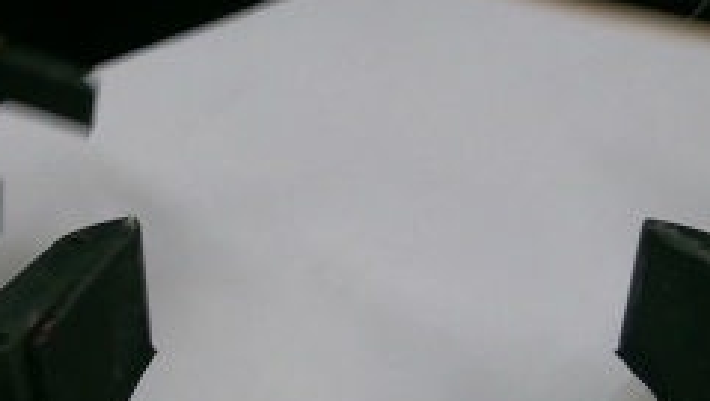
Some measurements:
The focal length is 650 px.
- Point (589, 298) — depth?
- 0.279m
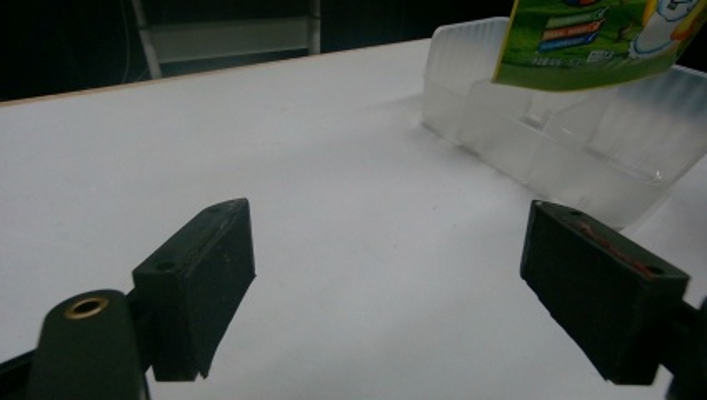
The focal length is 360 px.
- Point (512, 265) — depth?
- 0.244m
